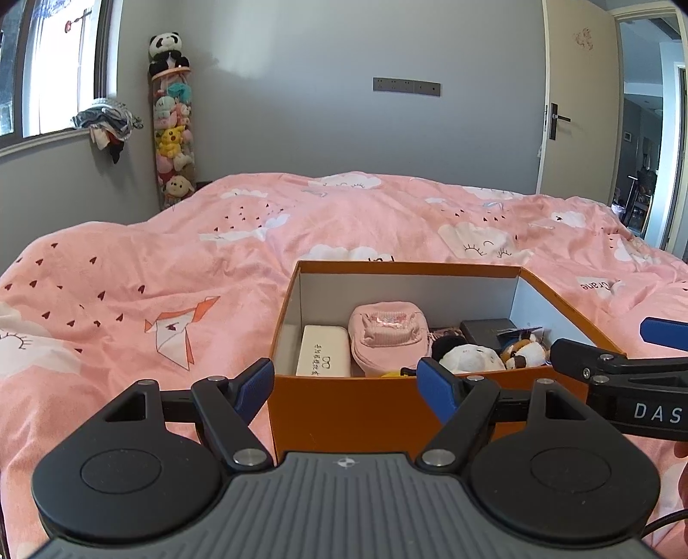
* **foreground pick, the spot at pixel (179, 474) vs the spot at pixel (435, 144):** the spot at pixel (179, 474)
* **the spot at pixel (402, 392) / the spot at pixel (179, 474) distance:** 15.5 cm
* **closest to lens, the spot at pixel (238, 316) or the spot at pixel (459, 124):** the spot at pixel (238, 316)
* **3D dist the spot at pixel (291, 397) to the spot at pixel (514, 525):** 16.6 cm
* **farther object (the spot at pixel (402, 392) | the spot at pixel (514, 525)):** the spot at pixel (402, 392)
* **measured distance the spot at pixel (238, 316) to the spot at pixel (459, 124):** 194.3 cm
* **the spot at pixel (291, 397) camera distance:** 18.9 cm
